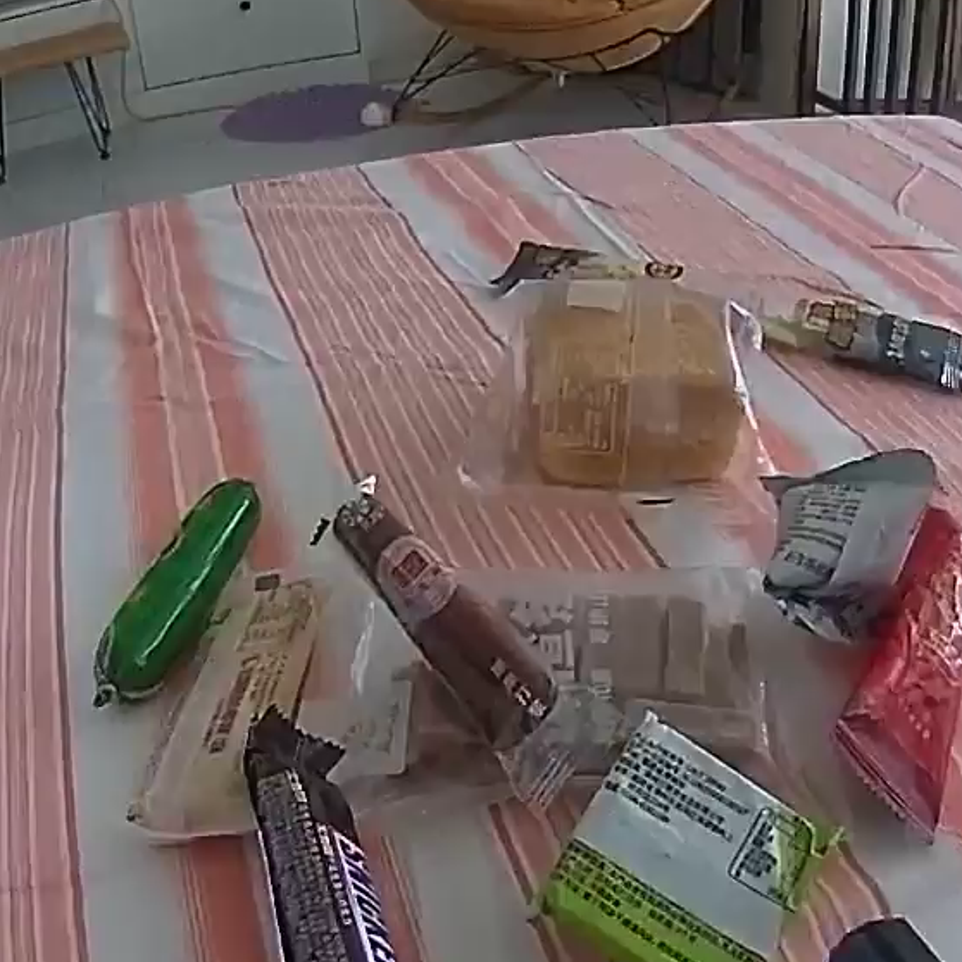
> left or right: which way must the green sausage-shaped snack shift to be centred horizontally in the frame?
Right
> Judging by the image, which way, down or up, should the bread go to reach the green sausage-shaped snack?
Down
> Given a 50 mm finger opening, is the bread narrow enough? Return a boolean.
False
